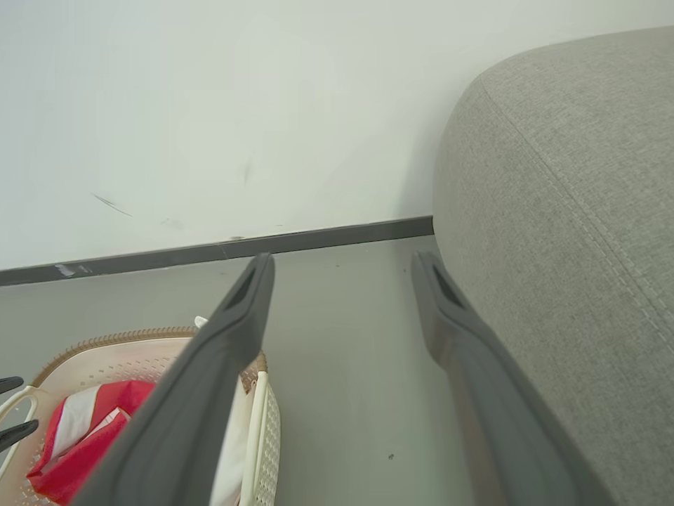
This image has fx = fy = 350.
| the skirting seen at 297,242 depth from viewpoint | 66 cm. |
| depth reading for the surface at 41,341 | 62 cm. |
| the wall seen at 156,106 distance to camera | 46 cm. |
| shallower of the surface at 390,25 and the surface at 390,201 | The surface at 390,25. |
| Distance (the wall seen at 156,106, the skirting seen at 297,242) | 32 cm. |
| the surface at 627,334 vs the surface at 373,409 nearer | The surface at 627,334. |
